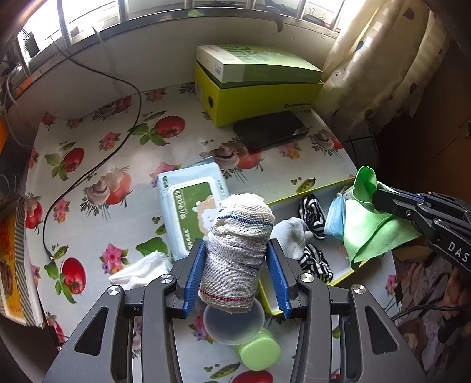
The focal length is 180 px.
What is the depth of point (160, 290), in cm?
6.9
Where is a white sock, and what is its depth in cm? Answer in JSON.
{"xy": [291, 232], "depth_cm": 22.5}
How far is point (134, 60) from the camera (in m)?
0.275
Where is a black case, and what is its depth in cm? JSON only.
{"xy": [270, 129], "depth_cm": 35.8}
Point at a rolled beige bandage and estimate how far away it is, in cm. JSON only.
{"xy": [238, 236], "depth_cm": 10.7}
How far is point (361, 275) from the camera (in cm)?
26.4
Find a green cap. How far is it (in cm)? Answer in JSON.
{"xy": [259, 350], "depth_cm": 15.8}
